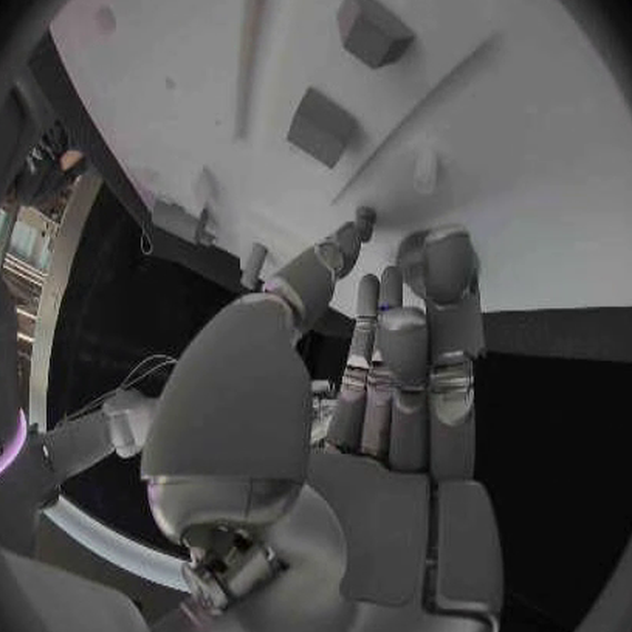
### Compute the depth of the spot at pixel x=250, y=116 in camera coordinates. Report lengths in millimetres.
Around 90 millimetres.

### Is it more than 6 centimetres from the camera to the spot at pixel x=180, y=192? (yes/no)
yes

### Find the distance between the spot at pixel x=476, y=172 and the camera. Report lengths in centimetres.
7.0 centimetres from the camera.

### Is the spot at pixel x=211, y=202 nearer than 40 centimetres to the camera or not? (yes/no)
yes

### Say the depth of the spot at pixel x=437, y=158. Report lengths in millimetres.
It's about 77 millimetres away.

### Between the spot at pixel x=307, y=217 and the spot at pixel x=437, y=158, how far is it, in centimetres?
Around 9.9 centimetres, point to point.

